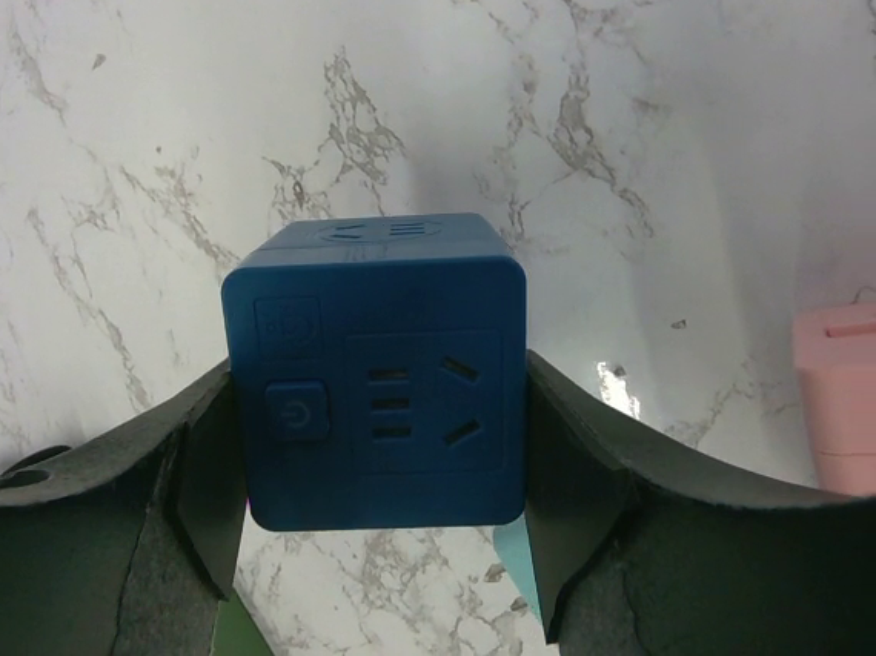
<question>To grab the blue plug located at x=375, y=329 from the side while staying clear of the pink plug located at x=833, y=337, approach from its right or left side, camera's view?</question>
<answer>left</answer>
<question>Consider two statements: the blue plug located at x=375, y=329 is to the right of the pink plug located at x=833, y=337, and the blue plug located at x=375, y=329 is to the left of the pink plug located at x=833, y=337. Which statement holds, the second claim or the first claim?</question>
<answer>the second claim</answer>
